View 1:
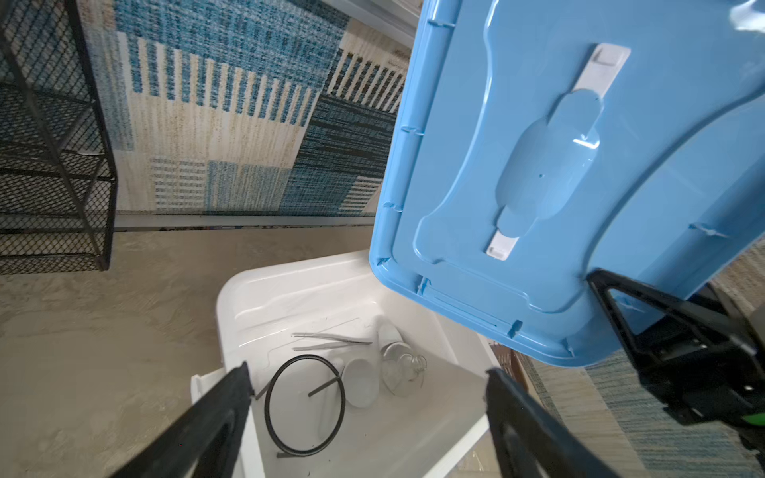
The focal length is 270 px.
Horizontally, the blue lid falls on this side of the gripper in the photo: right
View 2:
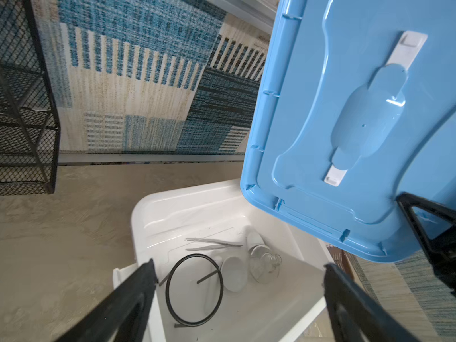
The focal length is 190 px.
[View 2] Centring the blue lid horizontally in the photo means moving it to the left.
